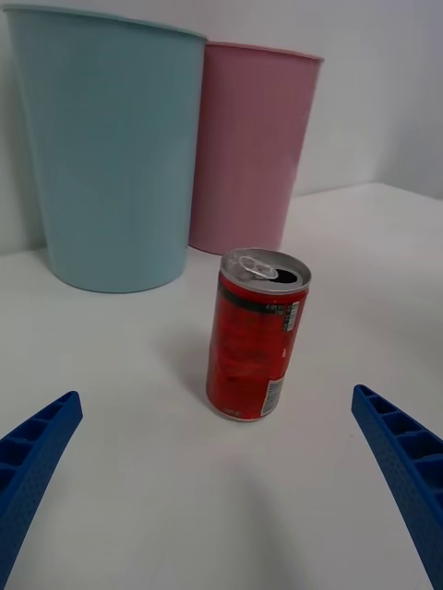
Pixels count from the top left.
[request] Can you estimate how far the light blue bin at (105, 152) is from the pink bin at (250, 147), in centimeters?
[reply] Best guess: 16.4 cm.
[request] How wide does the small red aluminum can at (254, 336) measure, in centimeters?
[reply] Somewhere near 4.9 cm.
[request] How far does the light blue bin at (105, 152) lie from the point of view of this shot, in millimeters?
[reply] 289 mm or so.
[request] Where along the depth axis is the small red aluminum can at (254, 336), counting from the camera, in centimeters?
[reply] About 20.0 cm.
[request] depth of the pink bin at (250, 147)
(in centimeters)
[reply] Estimated at 38.6 cm.
